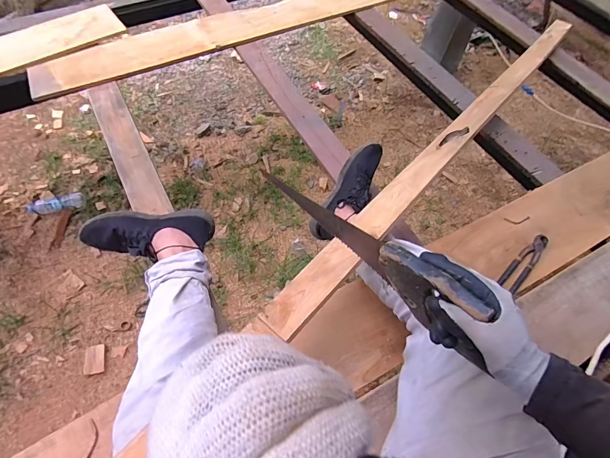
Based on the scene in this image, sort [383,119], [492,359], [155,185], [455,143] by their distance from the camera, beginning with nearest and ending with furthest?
1. [492,359]
2. [455,143]
3. [155,185]
4. [383,119]

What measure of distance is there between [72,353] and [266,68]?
1.391 metres

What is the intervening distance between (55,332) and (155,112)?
1.358 m

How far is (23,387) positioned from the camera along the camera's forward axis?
1.405 metres

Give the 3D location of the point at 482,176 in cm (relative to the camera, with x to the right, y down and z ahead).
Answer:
(104.7, -31.2, 206.0)

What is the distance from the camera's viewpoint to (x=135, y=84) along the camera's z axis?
227.8cm

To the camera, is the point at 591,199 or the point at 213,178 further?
the point at 213,178

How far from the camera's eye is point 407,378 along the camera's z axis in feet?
1.798

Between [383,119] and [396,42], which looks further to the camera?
[383,119]

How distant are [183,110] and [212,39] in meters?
1.061

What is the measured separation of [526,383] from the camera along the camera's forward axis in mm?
352

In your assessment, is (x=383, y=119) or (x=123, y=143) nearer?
(x=123, y=143)

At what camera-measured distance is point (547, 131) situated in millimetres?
2206

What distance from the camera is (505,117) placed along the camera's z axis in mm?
2394

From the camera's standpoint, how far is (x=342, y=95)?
7.603 feet

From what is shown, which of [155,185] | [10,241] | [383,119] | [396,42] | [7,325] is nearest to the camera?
[155,185]

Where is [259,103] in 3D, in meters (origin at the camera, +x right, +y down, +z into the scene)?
(-0.305, -0.827, 2.297)

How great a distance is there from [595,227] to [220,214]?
1.499m

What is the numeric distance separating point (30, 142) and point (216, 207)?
46.62 inches

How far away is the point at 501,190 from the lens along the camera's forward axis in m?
2.021

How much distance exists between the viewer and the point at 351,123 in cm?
220.7

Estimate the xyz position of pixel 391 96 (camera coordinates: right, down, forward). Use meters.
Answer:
(0.583, -0.898, 2.355)

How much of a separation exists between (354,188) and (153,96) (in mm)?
1938
